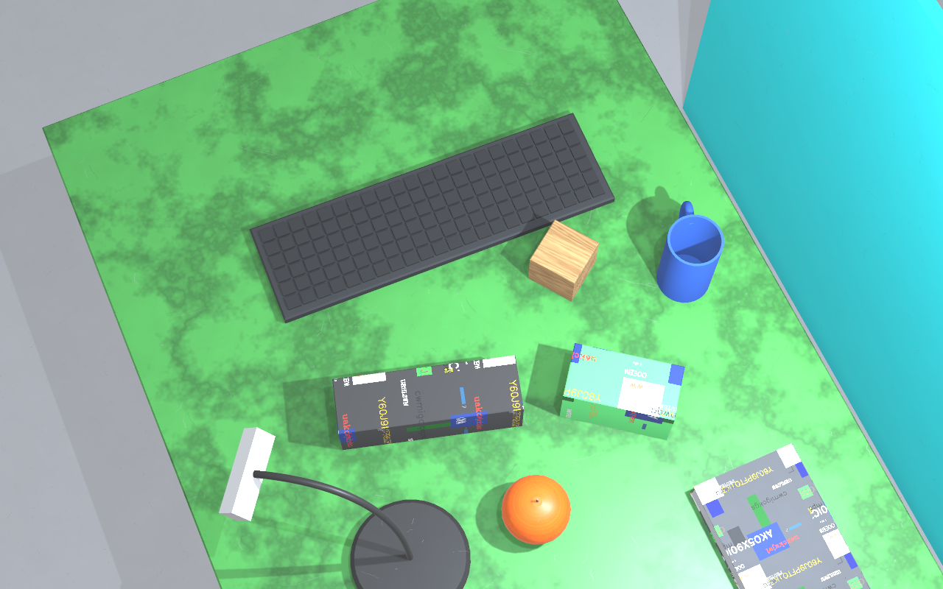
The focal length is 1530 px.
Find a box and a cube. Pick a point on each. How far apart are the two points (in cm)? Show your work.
Box: at (428, 402), depth ~ 174.4 cm
Cube: at (563, 260), depth ~ 181.5 cm
Offset in the image plane ~ 22.7 cm
Depth offset = 181.5 - 174.4 = 7.1 cm
Straight-line distance = sqrt(offset in the image plane**2 + depth offset**2) = sqrt(22.7**2 + 7.1**2) = 23.8 cm
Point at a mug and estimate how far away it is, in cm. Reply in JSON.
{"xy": [690, 247], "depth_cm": 185.9}
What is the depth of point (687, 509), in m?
1.764
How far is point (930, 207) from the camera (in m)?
2.020
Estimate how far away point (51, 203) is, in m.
2.710
